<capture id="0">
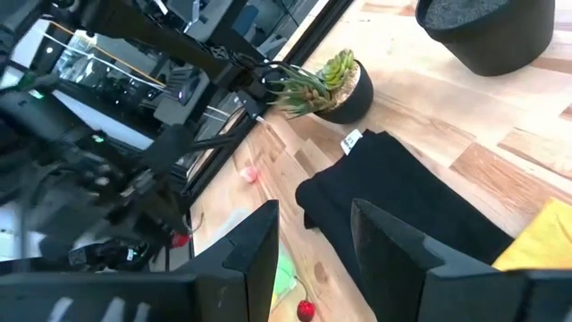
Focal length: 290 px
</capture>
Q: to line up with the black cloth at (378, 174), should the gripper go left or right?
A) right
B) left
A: A)
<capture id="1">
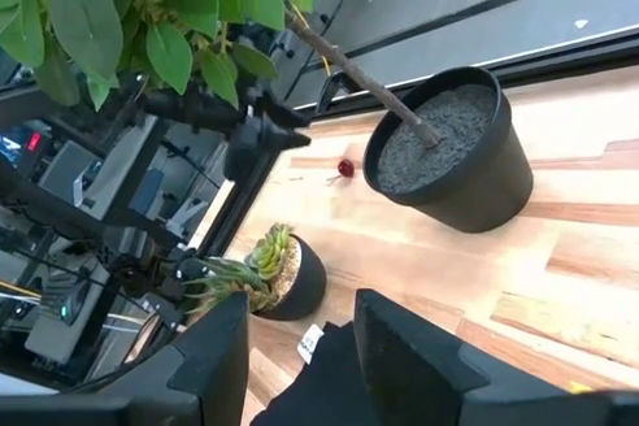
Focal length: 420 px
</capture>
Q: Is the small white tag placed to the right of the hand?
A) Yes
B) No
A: A)
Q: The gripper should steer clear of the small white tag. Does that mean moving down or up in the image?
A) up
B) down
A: A)
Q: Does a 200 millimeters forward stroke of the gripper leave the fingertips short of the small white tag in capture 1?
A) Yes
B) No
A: A)
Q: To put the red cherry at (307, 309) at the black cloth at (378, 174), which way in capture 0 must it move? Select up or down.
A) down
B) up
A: B)
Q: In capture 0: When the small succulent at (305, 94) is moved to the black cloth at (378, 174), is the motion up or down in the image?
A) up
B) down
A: B)
